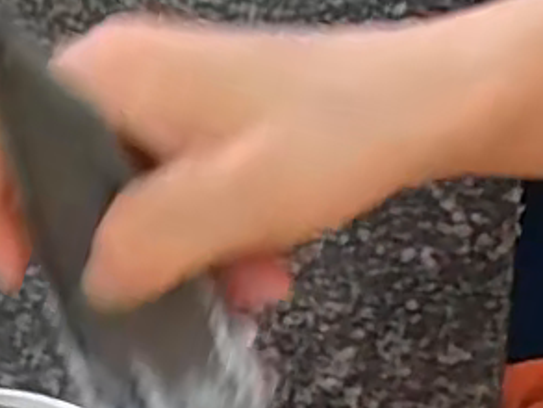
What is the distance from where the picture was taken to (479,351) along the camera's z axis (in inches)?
15.34

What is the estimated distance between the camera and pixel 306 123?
23.8 centimetres

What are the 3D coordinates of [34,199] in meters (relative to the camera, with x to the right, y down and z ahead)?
(-0.056, -0.001, 0.243)

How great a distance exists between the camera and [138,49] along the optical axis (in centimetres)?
24.5

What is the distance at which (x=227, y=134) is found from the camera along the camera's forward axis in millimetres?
237

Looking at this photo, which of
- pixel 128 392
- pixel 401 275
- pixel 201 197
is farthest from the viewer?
pixel 401 275

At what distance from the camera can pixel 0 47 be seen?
0.738 feet

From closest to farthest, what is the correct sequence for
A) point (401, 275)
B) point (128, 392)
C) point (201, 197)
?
point (201, 197) < point (128, 392) < point (401, 275)

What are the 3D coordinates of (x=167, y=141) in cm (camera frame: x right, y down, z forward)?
(-2.4, -1.4, 23.9)

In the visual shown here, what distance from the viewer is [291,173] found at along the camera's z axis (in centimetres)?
23.8

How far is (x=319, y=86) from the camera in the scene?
0.243m

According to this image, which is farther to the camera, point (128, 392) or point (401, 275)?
point (401, 275)

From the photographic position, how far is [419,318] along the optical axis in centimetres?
39.4

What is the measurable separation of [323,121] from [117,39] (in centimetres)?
5.2

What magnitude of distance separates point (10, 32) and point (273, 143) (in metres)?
0.063

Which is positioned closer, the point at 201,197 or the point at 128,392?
the point at 201,197

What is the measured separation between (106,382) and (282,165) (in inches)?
3.04

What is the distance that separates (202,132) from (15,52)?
0.046 m

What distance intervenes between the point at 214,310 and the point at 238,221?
2.8 centimetres

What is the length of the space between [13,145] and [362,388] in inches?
7.41

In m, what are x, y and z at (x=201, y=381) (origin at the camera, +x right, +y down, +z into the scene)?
(-0.018, 0.045, 0.263)

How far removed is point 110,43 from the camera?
9.64 inches
